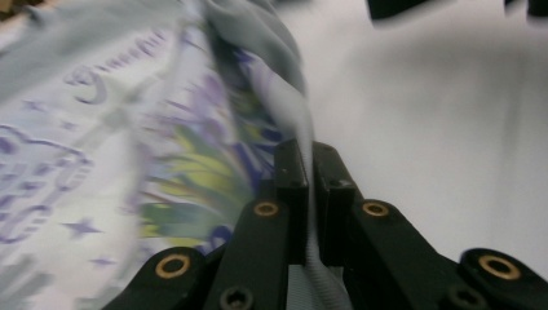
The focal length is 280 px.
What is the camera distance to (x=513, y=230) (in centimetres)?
11.8

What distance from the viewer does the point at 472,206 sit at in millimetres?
125

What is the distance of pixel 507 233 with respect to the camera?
0.384 ft

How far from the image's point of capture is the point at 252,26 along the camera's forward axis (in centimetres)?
17.1

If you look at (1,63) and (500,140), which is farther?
(1,63)

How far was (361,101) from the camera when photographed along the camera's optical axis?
0.177 metres

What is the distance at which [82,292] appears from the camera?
11.5 cm

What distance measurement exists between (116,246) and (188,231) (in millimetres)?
44

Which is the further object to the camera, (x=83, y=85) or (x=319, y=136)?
(x=83, y=85)

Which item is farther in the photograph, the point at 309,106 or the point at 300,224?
the point at 309,106

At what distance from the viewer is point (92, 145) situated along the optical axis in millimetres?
171

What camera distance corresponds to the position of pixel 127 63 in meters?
0.224

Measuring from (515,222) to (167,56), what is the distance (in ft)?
0.793

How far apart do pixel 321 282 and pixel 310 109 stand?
0.115 m

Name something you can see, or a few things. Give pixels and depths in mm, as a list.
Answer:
- grey fabric (259, 39): 171 mm

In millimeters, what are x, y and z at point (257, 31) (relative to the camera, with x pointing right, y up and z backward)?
(-10, 76, -171)

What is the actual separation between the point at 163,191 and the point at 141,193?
1.4 centimetres

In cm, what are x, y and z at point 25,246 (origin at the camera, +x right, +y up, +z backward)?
(-11.7, -4.2, -13.0)
